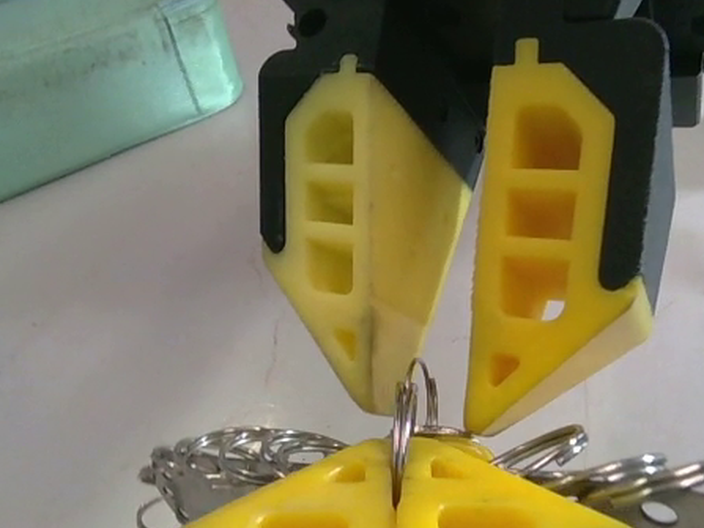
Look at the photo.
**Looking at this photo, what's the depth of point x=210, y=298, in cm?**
31.2 cm

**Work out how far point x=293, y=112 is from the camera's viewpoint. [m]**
0.118 m

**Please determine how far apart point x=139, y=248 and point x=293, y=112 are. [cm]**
25.9 cm

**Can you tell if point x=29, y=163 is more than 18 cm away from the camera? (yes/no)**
Yes

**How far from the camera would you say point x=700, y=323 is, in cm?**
25.1 cm

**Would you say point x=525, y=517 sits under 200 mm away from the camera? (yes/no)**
Yes

